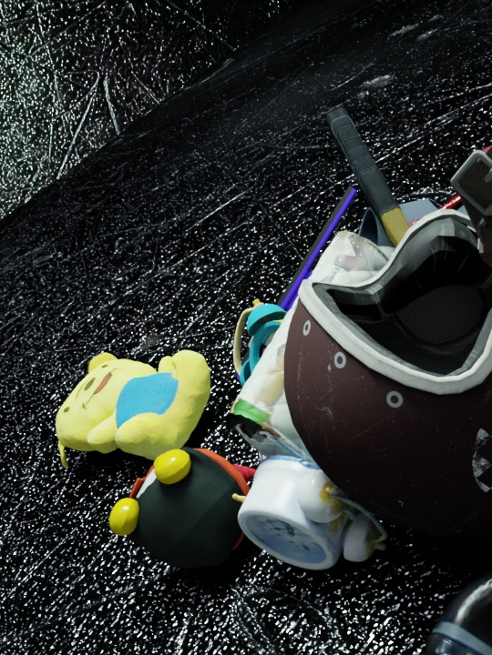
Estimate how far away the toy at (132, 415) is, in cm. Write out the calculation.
Edges: (57, 411), (203, 410)
Real size across the line of sight ≈ 16.1 cm
Size in pixels = √((203 − 57)² + (411 − 410)²) = 146 px
Focal length ≈ 840 px
Distance from the camera = focal length × real size / size in pixels = 840 × 16.1 / 146 = 92.6 cm
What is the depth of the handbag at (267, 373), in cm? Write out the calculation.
Edges: (350, 231), (263, 456)
Real size across the line of sight ≈ 20.1 cm
Size in pixels = √((350 − 263)² + (456 − 231)²) = 241 px
Distance from the camera = focal length × real size / size in pixels = 840 × 20.1 / 241 = 70.1 cm
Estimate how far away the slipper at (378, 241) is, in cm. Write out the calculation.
Edges: (283, 306), (442, 212)
Real size across the line of sight ≈ 20.8 cm
Size in pixels = √((442 − 283)² + (306 − 212)²) = 185 px
Distance from the camera = focal length × real size / size in pixels = 840 × 20.8 / 185 = 94.4 cm
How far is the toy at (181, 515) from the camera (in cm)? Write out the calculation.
Edges: (112, 507), (240, 507)
Real size across the line of sight ≈ 10.7 cm
Size in pixels = 240 − 112 = 128 px
Distance from the camera = focal length × real size / size in pixels = 840 × 10.7 / 128 = 70.2 cm
